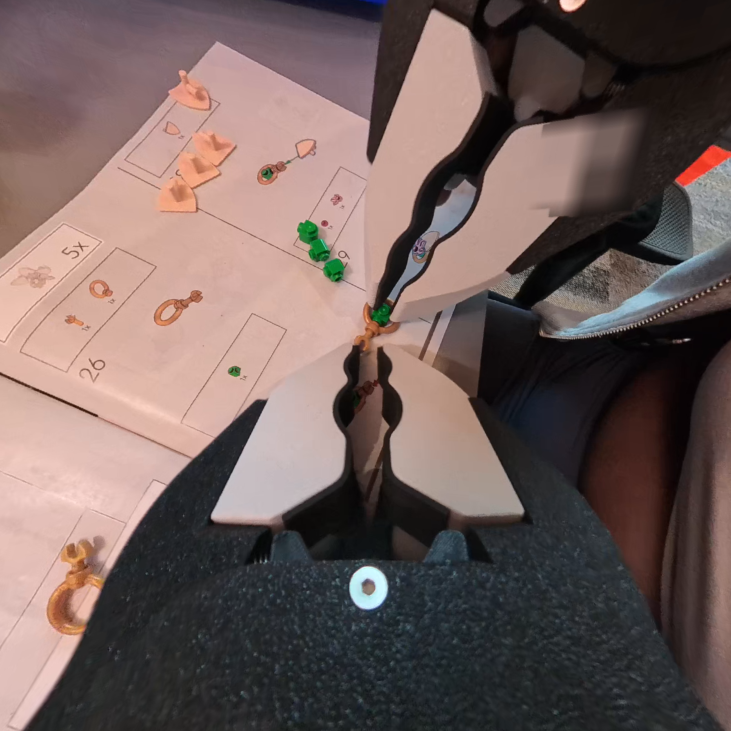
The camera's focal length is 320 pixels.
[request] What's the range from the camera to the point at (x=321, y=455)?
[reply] 7.7 centimeters
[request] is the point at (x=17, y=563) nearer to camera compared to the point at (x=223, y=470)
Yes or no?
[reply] no
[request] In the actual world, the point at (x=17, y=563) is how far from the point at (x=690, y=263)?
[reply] 33.3 centimeters
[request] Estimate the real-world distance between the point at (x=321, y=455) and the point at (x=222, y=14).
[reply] 24.9 centimeters
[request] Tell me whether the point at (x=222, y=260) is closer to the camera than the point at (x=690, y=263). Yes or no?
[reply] yes
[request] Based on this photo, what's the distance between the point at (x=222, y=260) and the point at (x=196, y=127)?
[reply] 7.4 centimeters
